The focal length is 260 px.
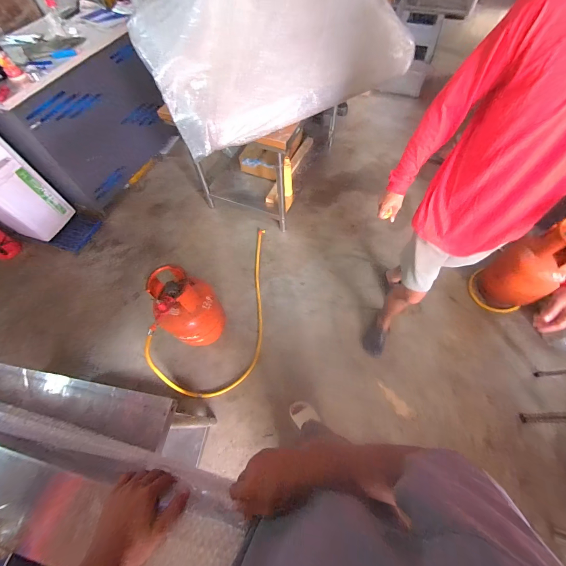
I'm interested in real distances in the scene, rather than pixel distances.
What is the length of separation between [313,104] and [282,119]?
0.20 metres

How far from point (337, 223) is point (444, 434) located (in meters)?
1.50

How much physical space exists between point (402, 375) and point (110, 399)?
1399mm

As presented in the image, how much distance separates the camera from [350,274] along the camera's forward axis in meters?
1.83

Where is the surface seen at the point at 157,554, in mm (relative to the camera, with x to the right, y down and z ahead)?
(-185, 399, 388)

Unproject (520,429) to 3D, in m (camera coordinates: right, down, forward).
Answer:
(1.247, 0.772, 1.388)

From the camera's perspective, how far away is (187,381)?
5.404ft

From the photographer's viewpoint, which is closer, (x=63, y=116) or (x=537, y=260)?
(x=537, y=260)

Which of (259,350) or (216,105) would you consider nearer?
(216,105)

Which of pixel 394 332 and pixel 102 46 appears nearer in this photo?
pixel 394 332

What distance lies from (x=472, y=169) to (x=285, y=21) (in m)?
1.09

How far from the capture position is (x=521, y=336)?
161.0cm

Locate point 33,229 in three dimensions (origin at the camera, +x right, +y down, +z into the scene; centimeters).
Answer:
(-195.7, -42.2, 207.2)

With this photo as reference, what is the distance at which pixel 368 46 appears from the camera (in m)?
1.41

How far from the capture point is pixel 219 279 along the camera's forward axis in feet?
6.54

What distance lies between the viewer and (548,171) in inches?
26.07

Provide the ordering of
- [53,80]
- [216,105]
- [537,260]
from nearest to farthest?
1. [216,105]
2. [537,260]
3. [53,80]

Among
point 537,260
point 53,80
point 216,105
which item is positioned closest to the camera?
point 216,105

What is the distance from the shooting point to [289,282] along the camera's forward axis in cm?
186.1

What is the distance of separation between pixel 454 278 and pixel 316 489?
68.92 inches

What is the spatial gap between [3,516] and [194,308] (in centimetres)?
88.3

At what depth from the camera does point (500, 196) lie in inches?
29.38

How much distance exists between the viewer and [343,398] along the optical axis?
1.38m
